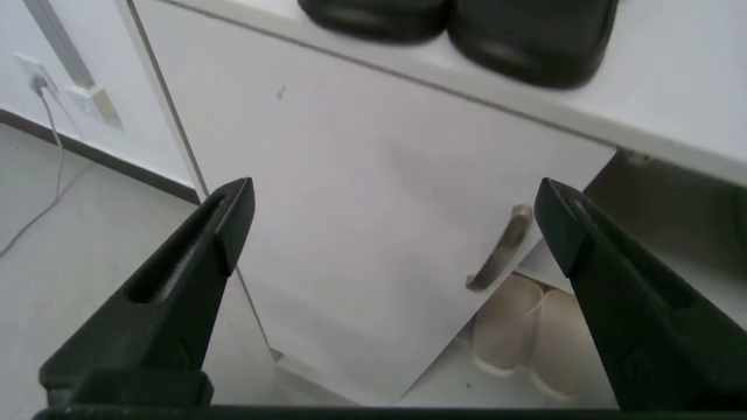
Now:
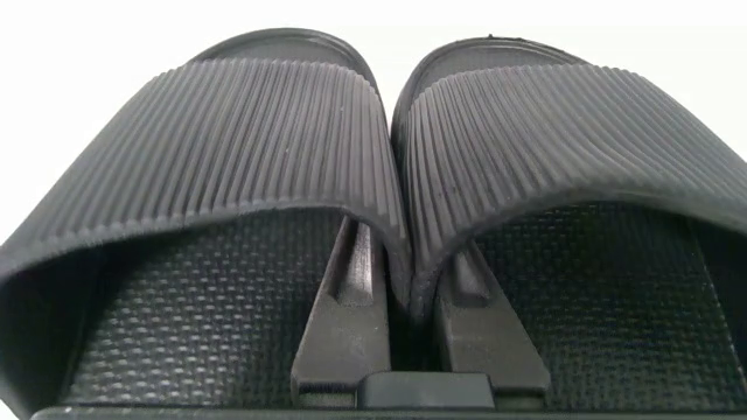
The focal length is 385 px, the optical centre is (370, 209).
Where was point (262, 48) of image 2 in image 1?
out of view
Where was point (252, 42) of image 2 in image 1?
out of view
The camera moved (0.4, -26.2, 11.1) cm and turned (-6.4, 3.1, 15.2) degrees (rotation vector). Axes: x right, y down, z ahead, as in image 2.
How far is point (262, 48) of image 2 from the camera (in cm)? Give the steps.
Match in image 1: out of view, so can't triangulate
Estimated depth ≈ 14.6 cm
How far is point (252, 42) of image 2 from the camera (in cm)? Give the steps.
Match in image 1: out of view, so can't triangulate
Estimated depth ≈ 14.5 cm
